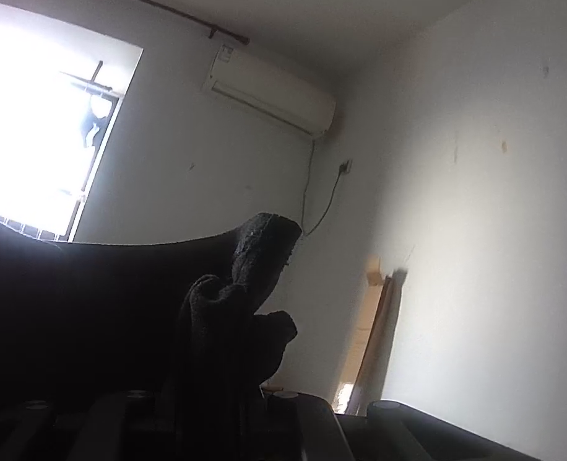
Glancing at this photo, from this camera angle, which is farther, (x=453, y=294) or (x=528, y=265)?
(x=453, y=294)

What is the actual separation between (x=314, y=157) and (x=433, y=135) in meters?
1.014

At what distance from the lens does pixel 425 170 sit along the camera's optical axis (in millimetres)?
1902

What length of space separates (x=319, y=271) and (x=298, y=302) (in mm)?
206

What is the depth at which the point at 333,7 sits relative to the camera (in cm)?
224.9

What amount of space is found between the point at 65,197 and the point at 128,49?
40.55 inches

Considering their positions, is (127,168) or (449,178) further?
(127,168)

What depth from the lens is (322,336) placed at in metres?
2.136

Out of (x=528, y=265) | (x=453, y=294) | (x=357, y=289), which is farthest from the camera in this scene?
(x=357, y=289)

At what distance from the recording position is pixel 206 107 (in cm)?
255.4

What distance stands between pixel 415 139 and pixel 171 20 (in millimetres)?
1571

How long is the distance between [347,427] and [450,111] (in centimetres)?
198.8

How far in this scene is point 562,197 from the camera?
1.241 metres

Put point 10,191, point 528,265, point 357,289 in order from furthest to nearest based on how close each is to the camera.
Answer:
point 10,191
point 357,289
point 528,265

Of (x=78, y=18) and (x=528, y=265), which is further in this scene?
(x=78, y=18)

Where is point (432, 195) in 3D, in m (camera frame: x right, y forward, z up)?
(0.609, 1.812, 0.146)

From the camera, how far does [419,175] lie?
6.325 feet

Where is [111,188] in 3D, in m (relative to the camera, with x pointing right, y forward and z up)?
(-0.883, 2.271, 0.225)

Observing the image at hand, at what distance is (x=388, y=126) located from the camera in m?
2.245

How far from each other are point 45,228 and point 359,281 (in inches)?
77.93

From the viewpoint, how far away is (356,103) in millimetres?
2616

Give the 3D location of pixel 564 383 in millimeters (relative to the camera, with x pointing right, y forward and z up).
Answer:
(779, 1038, -387)

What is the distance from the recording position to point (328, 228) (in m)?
2.447
